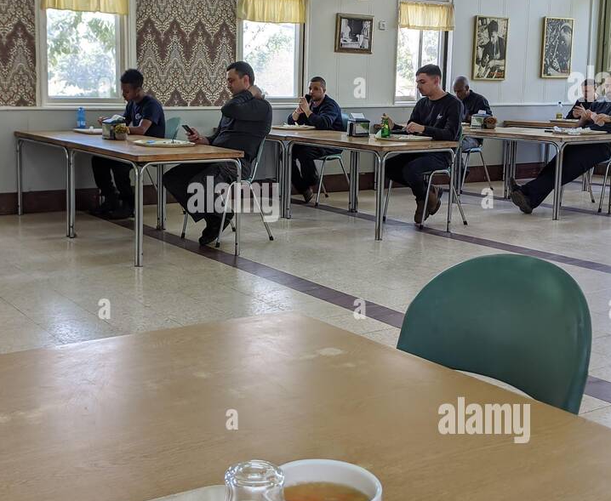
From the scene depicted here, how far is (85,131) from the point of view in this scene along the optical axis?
750cm

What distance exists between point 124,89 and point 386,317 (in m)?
3.45

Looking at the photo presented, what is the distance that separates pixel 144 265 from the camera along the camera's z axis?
588cm

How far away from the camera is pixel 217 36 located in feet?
28.5

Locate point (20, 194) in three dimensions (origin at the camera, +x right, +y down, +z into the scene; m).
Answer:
(-2.47, -0.49, 7.67)

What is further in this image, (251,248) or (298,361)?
(251,248)

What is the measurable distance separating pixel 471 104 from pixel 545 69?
7.80 feet

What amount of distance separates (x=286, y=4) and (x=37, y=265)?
4517 mm

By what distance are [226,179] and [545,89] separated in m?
6.54

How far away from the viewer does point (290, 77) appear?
9.42 meters

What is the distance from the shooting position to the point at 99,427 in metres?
1.35

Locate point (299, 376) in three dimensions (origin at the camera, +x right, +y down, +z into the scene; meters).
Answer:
(-0.01, 0.23, 1.62)

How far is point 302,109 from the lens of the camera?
8.74 meters

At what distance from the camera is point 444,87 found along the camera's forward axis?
34.9 ft

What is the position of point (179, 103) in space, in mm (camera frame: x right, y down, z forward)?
(-1203, -1402, 8524)

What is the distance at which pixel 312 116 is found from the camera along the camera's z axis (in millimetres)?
8659

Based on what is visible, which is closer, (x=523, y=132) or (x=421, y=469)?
(x=421, y=469)

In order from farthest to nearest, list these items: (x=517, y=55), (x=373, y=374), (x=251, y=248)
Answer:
(x=517, y=55) → (x=251, y=248) → (x=373, y=374)

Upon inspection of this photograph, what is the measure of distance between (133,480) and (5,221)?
6.63 meters

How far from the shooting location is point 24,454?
124cm

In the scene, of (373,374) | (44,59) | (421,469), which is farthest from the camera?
(44,59)

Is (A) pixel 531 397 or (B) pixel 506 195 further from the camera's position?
(B) pixel 506 195

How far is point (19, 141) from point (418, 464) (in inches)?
272
